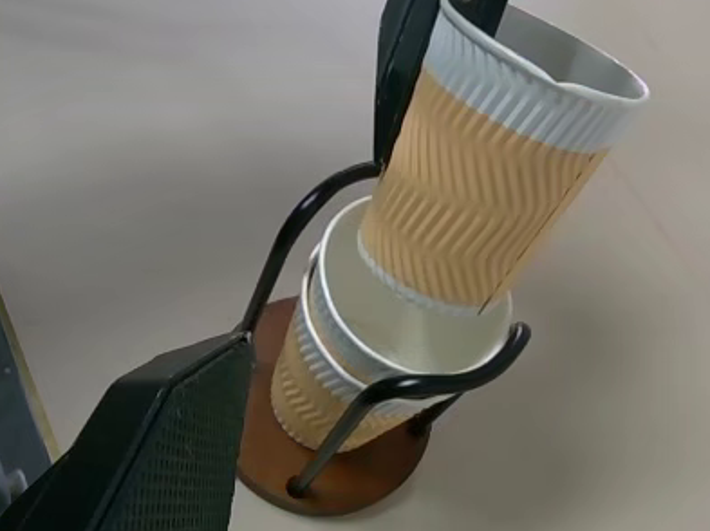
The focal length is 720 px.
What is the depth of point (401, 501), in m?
0.321
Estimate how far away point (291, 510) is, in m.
0.299
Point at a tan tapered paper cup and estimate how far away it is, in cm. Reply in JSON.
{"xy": [515, 114], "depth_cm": 18.2}
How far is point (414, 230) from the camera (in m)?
0.214
